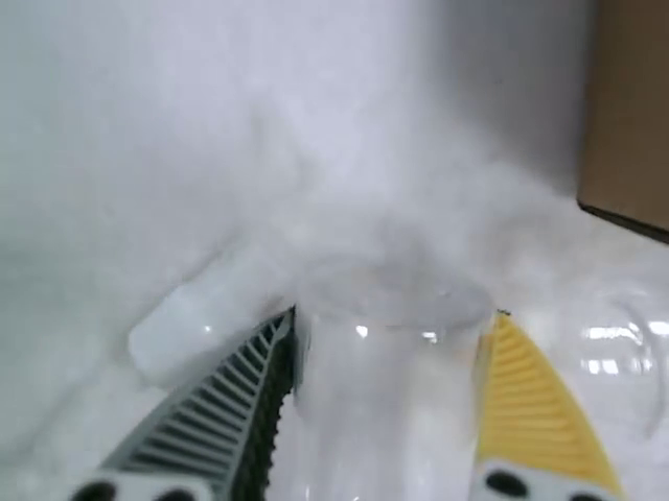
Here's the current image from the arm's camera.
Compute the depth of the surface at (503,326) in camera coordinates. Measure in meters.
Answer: Around 0.12 meters.
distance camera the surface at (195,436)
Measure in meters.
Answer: Roughly 0.09 meters from the viewpoint.
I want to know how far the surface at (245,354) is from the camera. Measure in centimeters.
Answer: Roughly 11 centimeters.
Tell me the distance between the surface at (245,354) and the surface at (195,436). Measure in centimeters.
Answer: My estimate is 3 centimeters.
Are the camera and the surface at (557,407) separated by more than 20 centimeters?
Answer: No
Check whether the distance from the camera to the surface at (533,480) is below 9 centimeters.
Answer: Yes
